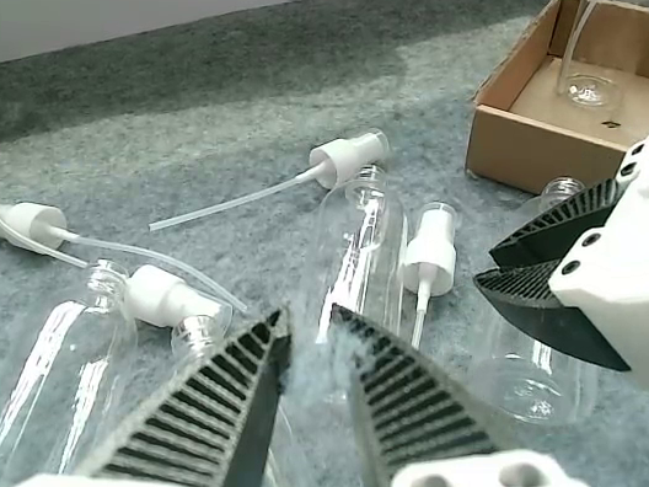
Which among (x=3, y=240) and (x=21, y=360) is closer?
(x=21, y=360)

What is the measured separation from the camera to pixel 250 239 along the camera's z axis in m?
0.271

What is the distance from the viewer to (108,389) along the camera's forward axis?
216 mm

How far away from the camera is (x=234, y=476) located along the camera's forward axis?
88mm

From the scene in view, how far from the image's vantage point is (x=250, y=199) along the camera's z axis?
11.35 inches

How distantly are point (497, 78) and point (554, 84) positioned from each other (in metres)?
0.083

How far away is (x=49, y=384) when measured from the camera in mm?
218

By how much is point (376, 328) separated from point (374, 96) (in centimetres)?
26.2

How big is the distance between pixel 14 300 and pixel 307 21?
292 mm

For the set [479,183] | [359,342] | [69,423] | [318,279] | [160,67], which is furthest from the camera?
[160,67]

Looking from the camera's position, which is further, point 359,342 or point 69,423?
point 69,423

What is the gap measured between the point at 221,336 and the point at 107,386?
0.047 metres

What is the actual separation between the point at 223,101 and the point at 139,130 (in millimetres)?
56

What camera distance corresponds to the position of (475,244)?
0.267 m

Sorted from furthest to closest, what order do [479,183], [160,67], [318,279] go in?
[160,67] → [479,183] → [318,279]

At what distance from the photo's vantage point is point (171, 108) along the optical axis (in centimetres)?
34.9

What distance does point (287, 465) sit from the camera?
0.196 m

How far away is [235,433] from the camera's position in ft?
0.303

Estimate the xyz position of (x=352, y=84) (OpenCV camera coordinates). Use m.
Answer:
(0.018, -0.105, 0.365)

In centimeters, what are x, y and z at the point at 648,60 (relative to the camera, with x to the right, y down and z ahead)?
(20.3, -11.4, 35.0)

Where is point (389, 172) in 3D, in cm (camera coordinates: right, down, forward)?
(3.5, -3.9, 30.4)

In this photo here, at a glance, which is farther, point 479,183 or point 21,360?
point 479,183
